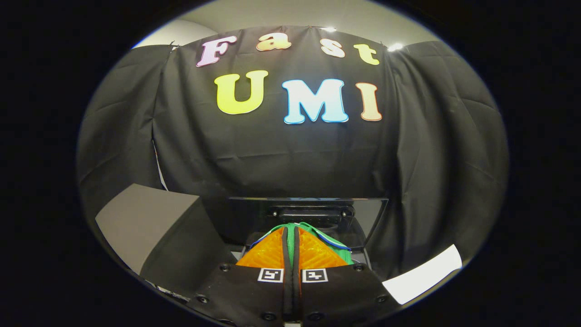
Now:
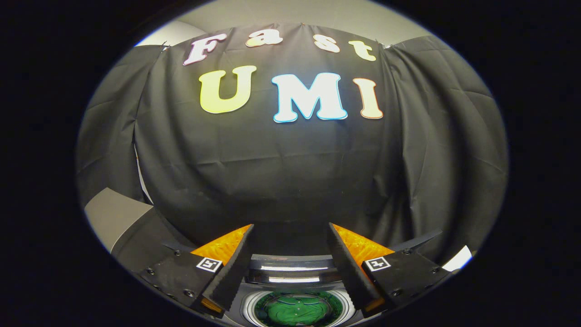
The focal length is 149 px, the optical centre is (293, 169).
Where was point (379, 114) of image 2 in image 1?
[378, 117]
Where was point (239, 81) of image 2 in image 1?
[253, 85]
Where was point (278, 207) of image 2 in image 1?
[287, 196]
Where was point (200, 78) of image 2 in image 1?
[216, 81]
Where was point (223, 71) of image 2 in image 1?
[237, 75]
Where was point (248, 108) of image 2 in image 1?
[262, 110]
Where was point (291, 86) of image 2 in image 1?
[300, 92]
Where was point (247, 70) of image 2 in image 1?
[259, 74]
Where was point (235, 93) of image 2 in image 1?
[250, 96]
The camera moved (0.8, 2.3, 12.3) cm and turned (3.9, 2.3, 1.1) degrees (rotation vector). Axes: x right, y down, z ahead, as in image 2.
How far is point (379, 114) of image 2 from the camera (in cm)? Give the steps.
In image 1: (378, 117)
Lens distortion: too large to triangulate
Depth: about 67.1 cm
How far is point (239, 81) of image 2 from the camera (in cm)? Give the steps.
In image 1: (253, 85)
Lens distortion: too large to triangulate
Depth: about 60.2 cm
